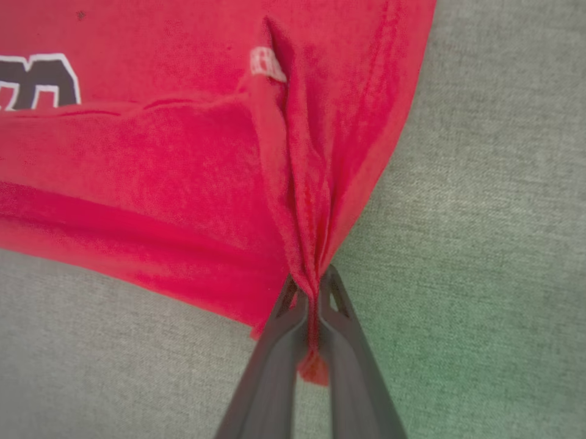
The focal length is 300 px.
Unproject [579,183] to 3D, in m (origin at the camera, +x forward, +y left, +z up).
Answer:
(0.092, -0.094, 0.012)

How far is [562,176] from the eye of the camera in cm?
9.4

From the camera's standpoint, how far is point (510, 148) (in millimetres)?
99

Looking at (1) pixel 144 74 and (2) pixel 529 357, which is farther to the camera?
(1) pixel 144 74

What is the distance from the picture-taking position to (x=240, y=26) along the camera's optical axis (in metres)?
0.130

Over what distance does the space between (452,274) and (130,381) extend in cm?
14.9

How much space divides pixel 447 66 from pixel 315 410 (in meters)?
0.137

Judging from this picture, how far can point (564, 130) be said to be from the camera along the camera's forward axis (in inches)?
3.73

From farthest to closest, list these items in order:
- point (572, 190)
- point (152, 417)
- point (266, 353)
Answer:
1. point (152, 417)
2. point (572, 190)
3. point (266, 353)

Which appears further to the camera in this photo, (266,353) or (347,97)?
(347,97)

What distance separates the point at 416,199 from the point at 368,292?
1.50 inches

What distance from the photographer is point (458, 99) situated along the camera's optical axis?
4.10 inches

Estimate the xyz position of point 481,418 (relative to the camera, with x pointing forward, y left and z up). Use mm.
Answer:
(96, -67, -71)

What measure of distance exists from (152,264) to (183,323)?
2.9cm

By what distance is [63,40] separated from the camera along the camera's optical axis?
6.16 inches

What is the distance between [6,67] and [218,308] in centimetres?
17.4

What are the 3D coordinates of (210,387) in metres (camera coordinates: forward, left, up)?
(0.125, 0.035, -0.072)

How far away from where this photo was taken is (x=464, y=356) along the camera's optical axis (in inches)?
3.88

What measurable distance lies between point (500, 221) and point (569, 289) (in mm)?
32

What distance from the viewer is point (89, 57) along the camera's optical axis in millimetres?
152

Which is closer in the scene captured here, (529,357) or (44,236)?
(529,357)

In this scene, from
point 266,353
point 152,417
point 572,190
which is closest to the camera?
point 266,353

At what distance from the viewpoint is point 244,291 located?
0.119 m
